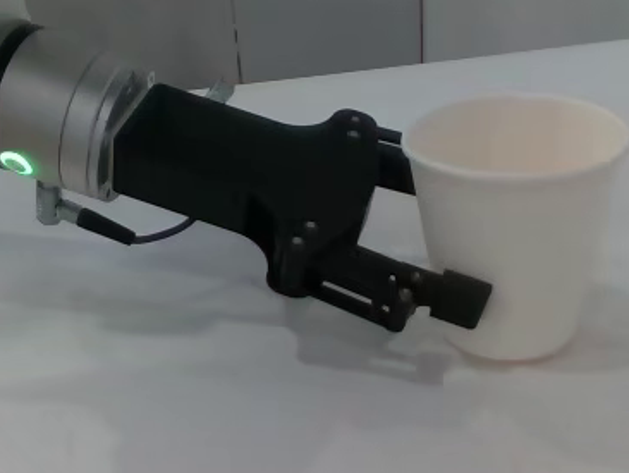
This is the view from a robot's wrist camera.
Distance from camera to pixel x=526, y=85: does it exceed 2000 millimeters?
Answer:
No
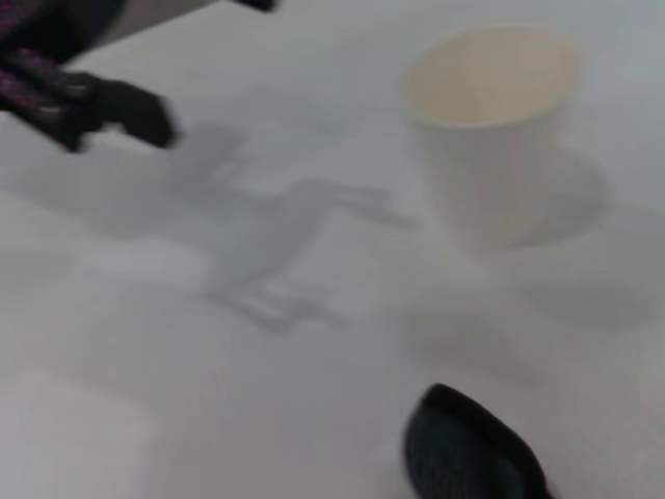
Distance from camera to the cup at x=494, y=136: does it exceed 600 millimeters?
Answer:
No
